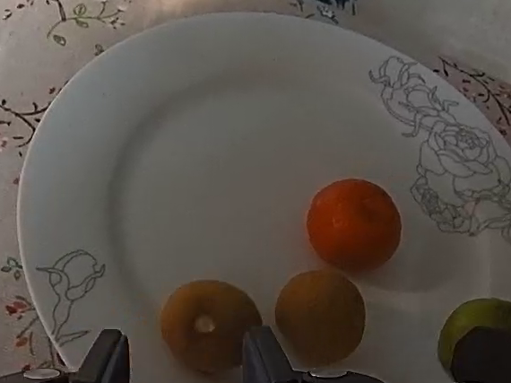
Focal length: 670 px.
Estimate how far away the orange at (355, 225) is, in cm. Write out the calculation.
Physical span ≈ 3.2 cm
Edges: (306, 225), (401, 225)
Span in pixels = 401 - 306 = 95 px
Distance from the camera = focal length * physical span / span in pixels = 670 * 3.2 / 95 = 22.6 cm
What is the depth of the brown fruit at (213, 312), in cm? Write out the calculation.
Physical span ≈ 2.7 cm
Edges: (185, 363), (229, 284)
Span in pixels = sqrt((229 - 185)^2 + (363 - 284)^2) = 90 px
Distance from the camera = focal length * physical span / span in pixels = 670 * 2.7 / 90 = 20.1 cm
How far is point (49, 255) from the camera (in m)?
0.20
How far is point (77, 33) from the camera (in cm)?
28.5
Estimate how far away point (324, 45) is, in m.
0.29
